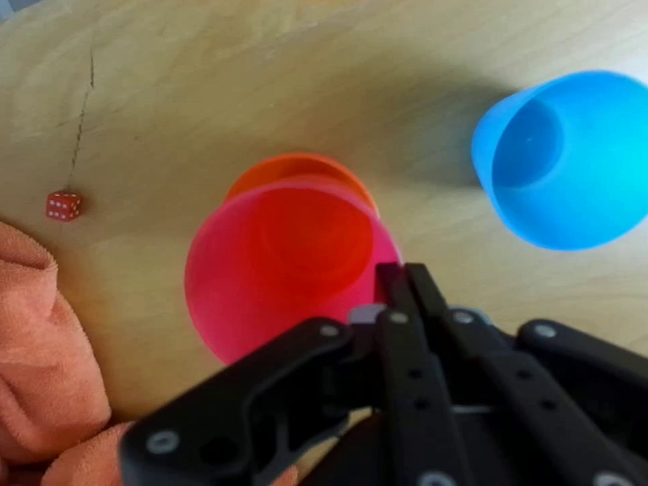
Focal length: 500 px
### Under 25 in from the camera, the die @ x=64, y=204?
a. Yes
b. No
a.

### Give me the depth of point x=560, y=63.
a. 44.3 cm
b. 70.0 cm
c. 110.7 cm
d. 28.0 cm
d.

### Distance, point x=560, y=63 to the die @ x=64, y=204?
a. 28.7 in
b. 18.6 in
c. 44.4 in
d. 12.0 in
d.

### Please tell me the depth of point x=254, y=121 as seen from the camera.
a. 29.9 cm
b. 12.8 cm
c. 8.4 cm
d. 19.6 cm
a.

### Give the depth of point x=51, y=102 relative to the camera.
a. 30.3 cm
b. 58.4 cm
a.

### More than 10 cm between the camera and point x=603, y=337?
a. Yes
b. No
a.

